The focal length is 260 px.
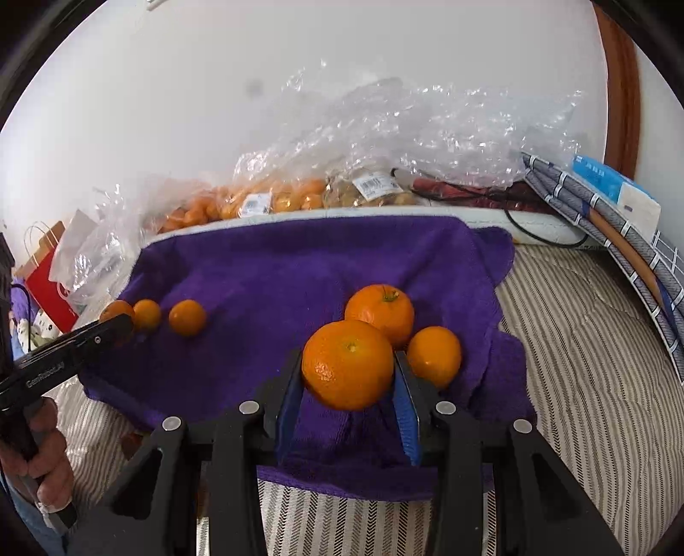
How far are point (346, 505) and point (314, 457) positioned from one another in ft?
0.107

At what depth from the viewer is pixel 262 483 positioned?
0.114 m

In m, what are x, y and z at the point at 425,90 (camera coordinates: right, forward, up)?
(0.104, 0.265, 0.267)

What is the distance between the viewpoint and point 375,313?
0.145 meters

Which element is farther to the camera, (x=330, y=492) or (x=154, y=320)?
(x=154, y=320)

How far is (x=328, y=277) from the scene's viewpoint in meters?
0.222

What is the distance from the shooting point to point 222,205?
0.357 meters

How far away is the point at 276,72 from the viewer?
0.925 feet

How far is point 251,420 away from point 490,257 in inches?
8.38

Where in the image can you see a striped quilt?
[577, 342]

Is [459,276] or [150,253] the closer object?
[459,276]

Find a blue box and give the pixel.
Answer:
(616, 192)

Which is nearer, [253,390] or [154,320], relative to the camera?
[253,390]

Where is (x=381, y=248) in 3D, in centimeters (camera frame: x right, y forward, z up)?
(3.0, 22.9, 3.7)

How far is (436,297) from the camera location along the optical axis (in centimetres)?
18.4

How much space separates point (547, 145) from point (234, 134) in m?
0.493

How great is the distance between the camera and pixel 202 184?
1.260 ft

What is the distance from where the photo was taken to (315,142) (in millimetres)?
330

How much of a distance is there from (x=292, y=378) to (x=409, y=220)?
0.579 feet
